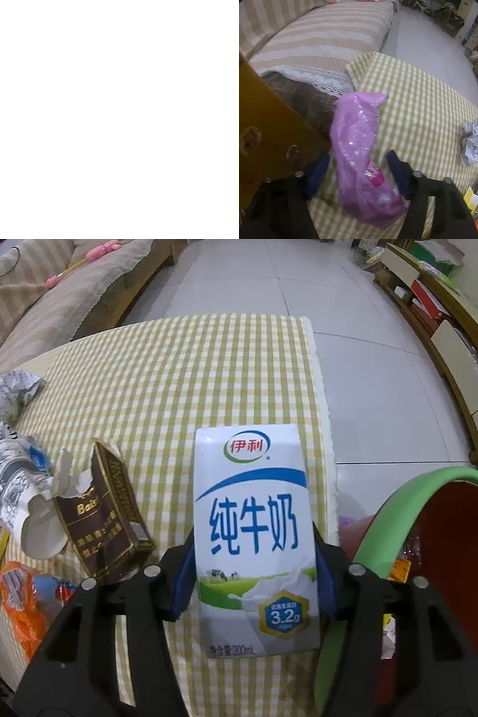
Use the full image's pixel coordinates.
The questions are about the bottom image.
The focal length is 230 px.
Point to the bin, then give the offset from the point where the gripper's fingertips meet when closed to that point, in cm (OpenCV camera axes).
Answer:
(396, 519), offset (7.3, -0.9, -3.2)

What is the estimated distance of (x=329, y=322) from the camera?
0.79m

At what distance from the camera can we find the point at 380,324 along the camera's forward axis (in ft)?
2.64

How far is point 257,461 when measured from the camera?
10.1 centimetres

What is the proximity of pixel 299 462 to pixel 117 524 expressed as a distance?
0.332 feet

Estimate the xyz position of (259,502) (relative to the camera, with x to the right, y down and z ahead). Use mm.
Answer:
(9, 10, 96)

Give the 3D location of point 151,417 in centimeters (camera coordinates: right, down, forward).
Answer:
(-6.4, -4.3, 15.2)

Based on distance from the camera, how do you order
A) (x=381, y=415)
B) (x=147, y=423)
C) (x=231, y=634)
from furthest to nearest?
(x=381, y=415), (x=147, y=423), (x=231, y=634)

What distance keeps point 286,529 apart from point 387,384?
896 millimetres

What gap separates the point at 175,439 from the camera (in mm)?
146

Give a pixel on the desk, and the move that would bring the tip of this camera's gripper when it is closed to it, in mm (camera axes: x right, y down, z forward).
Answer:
[168,386], offset (-66, -102, 29)

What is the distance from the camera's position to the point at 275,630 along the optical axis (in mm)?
79

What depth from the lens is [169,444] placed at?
0.477ft

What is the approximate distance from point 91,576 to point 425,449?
3.000 ft

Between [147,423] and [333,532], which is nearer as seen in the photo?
[333,532]

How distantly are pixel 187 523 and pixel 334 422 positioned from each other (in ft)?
2.09

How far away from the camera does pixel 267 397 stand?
15.3 centimetres

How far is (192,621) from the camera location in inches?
4.50

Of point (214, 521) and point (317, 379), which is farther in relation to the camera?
point (317, 379)

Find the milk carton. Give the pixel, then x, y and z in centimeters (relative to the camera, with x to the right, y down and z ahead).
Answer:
[254, 533], at (0.6, 2.3, 9.2)
